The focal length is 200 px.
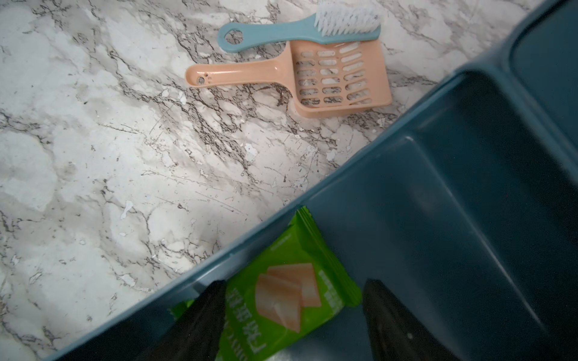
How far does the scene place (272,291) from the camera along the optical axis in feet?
0.32

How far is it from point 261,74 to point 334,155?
0.10 meters

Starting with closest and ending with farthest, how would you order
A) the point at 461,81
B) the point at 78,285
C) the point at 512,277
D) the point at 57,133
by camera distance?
the point at 461,81
the point at 512,277
the point at 78,285
the point at 57,133

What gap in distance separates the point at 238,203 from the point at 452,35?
0.31 metres

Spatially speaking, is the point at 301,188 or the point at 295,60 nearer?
the point at 301,188

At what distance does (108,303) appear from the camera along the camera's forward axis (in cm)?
17.1

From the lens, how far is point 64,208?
182 mm

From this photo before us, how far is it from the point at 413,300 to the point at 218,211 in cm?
16.1

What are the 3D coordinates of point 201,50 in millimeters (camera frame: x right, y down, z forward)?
(-97, -130, 219)

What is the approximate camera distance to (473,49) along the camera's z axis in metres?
0.24

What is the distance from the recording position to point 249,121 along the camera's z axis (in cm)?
20.8

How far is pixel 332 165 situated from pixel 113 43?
261 mm

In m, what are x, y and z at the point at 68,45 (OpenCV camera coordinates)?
(-0.231, -0.130, 0.209)

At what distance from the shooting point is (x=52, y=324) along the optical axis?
6.53 inches

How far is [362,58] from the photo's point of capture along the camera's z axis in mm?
219

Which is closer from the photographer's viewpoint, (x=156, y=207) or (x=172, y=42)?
(x=156, y=207)

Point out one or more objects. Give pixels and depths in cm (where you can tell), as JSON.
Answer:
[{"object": "blue brush", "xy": [300, 30], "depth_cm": 20.0}, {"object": "green cookie packet", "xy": [282, 300], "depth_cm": 9.7}, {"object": "pulled-out drawer", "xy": [422, 193]}, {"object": "peach scoop", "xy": [328, 78], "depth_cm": 22.3}]

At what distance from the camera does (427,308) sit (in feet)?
0.37
